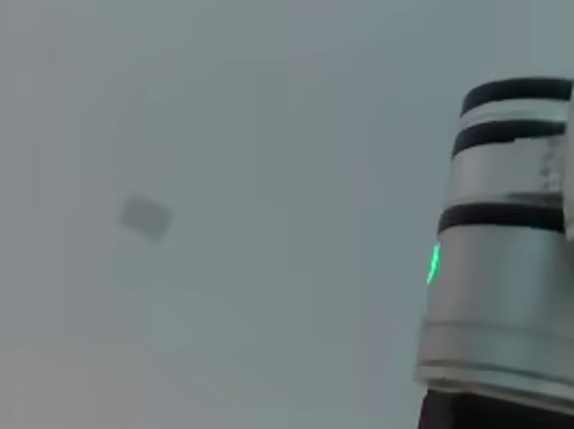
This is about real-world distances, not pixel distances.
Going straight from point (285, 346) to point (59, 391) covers 146 mm.
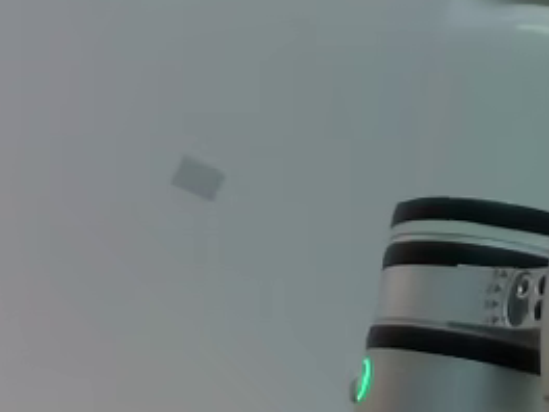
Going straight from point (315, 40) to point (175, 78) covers 91 mm.
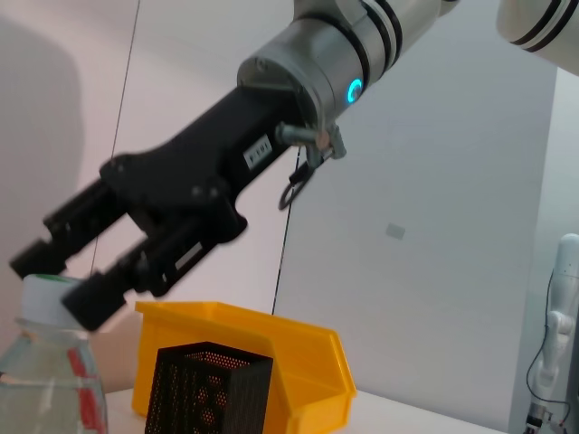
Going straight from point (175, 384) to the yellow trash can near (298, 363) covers 236 mm.
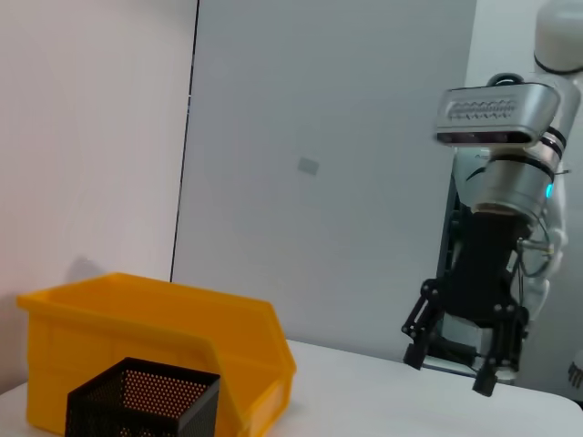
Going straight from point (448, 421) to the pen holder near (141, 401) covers 363 mm.
